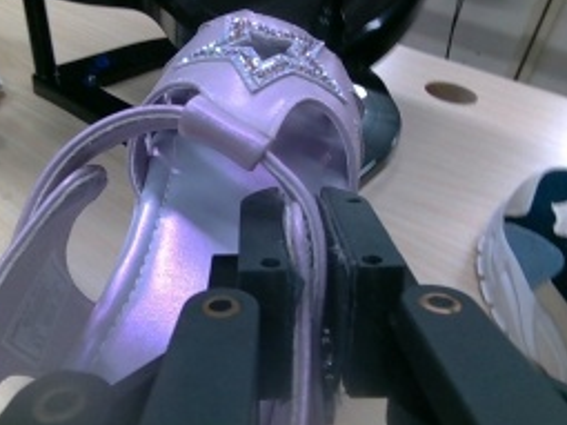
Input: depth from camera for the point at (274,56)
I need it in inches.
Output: 5.4 inches
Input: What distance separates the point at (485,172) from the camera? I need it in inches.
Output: 14.1 inches
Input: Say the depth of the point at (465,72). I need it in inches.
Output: 19.9 inches
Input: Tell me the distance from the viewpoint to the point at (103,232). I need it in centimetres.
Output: 26.3 centimetres
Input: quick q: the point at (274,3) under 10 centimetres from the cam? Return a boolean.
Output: false
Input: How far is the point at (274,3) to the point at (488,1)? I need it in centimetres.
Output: 142.8 centimetres
